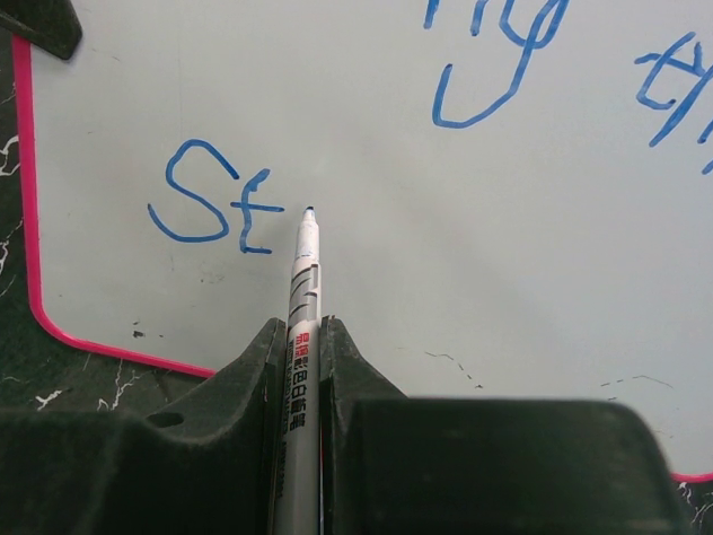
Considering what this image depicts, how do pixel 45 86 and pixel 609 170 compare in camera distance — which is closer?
pixel 45 86

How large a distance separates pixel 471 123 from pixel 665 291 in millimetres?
129

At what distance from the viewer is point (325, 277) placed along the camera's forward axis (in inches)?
8.75

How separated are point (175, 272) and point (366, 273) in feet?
0.28

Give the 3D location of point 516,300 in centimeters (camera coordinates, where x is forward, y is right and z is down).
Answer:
(23.3, 7.4, 1.6)

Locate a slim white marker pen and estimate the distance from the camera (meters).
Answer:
[305,272], 0.159 meters

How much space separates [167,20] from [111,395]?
7.84 inches

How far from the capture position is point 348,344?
118mm

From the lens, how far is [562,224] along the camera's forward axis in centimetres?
21.1

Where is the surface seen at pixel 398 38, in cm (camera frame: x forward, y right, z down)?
(16.6, 1.4, -7.7)

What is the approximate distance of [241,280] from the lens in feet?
0.73

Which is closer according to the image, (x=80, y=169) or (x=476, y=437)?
(x=476, y=437)

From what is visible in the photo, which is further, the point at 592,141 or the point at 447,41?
the point at 592,141

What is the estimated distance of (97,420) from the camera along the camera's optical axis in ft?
0.11

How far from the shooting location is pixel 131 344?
0.24m

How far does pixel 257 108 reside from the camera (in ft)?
0.58

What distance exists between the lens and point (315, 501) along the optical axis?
99 mm
